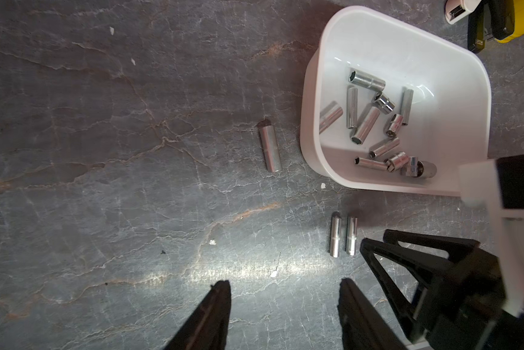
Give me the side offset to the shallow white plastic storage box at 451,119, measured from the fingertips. 24.4 centimetres right, more or less.
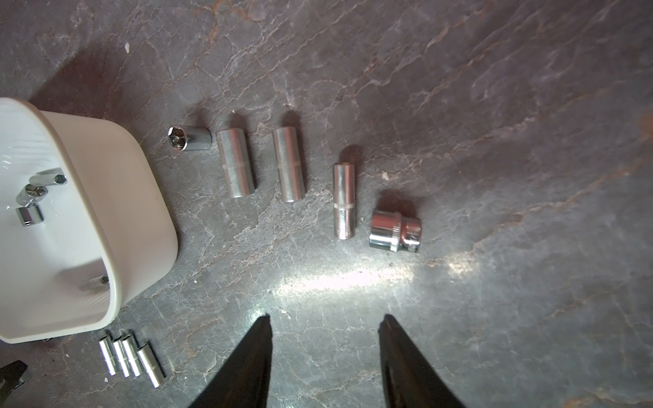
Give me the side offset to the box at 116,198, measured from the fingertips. 15.6 centimetres left, more or less.
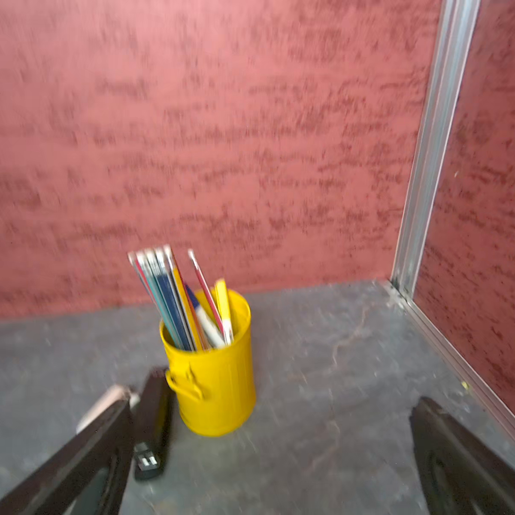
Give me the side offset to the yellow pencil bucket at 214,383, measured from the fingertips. 5.6 centimetres left, more or less.
